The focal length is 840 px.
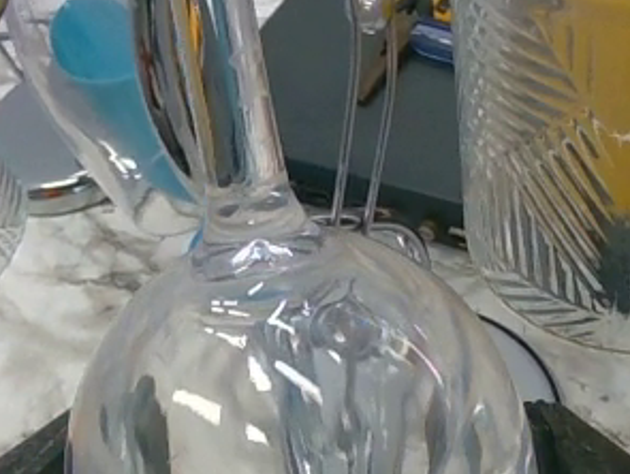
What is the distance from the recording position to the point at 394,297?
0.324 feet

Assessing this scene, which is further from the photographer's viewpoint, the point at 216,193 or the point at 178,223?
the point at 178,223

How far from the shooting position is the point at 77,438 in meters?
0.110

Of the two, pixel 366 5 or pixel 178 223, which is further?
pixel 178 223

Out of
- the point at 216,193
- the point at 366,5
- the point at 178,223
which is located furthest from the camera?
the point at 178,223

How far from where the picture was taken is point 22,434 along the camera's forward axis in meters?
0.464

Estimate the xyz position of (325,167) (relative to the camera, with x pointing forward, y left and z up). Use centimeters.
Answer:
(47.3, -0.7, 3.8)

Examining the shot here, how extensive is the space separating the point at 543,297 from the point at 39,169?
48.7cm

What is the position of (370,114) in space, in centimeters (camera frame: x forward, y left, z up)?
(48.9, -3.2, 7.0)

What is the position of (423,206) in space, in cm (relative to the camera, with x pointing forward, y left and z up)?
(44.7, -5.8, 1.6)

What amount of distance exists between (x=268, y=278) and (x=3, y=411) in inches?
16.85

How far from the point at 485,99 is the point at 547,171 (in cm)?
1.5

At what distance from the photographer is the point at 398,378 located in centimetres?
9.4

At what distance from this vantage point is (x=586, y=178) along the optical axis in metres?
0.123

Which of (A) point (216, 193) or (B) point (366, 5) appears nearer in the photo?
(A) point (216, 193)

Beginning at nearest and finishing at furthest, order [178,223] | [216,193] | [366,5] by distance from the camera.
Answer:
1. [216,193]
2. [366,5]
3. [178,223]

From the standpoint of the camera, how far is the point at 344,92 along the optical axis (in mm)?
506

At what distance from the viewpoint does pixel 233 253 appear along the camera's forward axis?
0.098 meters

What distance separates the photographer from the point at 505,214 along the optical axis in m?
0.141

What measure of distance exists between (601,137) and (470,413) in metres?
0.045

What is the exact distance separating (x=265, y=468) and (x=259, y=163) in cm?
3.4

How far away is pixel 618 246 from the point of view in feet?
0.421

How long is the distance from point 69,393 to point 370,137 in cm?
22.2
